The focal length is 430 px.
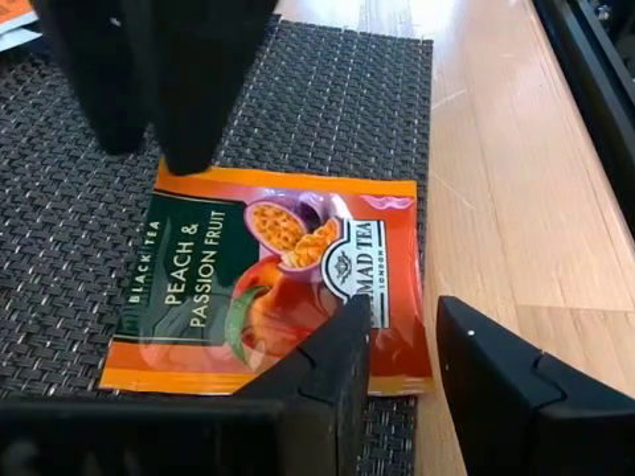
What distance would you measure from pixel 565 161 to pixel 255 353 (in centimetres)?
13.7

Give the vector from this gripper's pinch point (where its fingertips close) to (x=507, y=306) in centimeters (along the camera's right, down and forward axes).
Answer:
(3.8, 0.0, 1.6)

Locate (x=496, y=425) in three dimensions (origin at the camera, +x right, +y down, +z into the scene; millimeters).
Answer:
(29, 30, 66)

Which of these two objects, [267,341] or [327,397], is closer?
[327,397]

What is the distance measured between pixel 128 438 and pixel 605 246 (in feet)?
0.503

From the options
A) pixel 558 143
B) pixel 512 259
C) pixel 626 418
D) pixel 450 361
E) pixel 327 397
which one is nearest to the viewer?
pixel 626 418

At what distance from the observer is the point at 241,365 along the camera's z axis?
111 mm

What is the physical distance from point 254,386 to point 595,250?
0.128 m

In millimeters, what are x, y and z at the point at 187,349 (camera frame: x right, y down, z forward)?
(-33, 29, 113)

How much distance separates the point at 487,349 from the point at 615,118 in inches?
6.03

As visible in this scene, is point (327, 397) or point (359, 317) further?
point (359, 317)

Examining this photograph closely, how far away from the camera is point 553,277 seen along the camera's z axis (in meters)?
0.130

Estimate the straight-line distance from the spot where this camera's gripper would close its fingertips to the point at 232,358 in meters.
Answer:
0.042

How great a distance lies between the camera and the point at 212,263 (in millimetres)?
126

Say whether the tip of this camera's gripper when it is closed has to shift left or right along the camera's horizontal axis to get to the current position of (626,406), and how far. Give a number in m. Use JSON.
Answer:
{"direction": "right", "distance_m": 0.022}

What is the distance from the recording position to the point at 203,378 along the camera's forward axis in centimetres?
10.9

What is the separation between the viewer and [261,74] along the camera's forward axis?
18.0cm

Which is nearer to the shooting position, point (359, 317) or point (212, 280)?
point (359, 317)

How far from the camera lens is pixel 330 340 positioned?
0.078 meters

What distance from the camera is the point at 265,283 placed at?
0.403ft

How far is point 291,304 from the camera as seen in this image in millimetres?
120

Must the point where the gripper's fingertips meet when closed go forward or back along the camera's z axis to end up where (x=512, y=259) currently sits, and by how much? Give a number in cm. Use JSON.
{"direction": "forward", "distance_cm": 2.5}

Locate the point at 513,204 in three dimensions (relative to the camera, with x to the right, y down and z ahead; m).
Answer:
(0.070, -0.012, 0.147)

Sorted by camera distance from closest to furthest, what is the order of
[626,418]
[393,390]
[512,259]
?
[626,418] < [393,390] < [512,259]

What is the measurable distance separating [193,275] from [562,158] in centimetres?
14.3

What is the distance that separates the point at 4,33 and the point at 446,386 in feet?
0.660

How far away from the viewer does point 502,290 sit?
0.417ft
